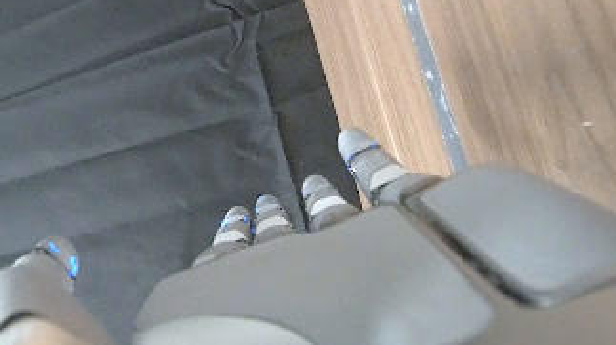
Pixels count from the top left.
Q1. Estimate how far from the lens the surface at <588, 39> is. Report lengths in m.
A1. approximately 0.155 m

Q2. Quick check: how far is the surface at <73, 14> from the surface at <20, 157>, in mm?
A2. approximately 185 mm

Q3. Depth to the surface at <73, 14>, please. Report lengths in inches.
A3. approximately 19.2 in

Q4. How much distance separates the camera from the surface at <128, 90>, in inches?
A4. approximately 19.3 in

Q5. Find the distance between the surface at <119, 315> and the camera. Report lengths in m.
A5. approximately 0.474 m

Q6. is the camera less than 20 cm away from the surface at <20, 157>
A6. no

